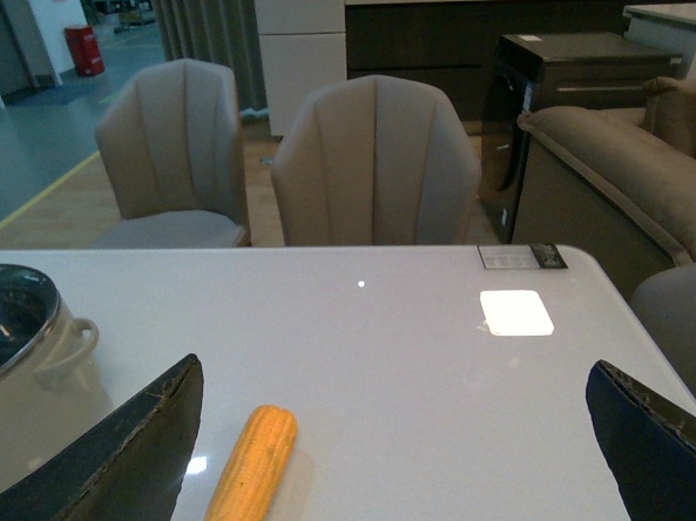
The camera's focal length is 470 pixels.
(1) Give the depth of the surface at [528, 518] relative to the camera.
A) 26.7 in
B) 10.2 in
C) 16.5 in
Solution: C) 16.5 in
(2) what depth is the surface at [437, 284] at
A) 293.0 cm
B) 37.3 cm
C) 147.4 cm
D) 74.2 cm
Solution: D) 74.2 cm
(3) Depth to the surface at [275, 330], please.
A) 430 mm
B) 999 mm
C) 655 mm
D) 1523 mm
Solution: C) 655 mm
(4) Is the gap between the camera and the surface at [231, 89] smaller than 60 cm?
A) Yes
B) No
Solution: B) No
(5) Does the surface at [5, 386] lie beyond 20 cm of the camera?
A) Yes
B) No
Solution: A) Yes
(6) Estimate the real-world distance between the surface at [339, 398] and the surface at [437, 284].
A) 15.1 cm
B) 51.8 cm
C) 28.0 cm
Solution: C) 28.0 cm
